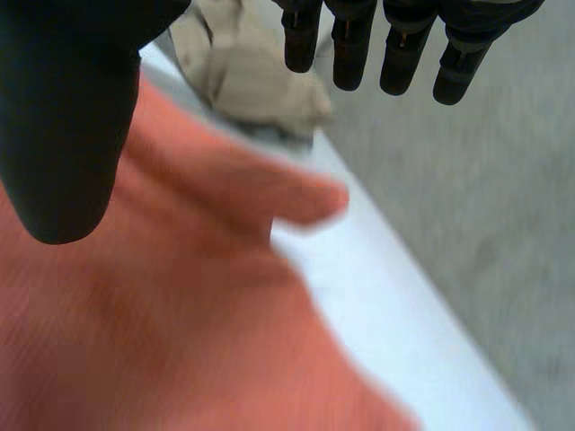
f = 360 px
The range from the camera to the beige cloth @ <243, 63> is 404 mm.
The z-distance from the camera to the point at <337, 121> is 804 mm.
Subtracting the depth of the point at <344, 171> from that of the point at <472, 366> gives -241 mm.
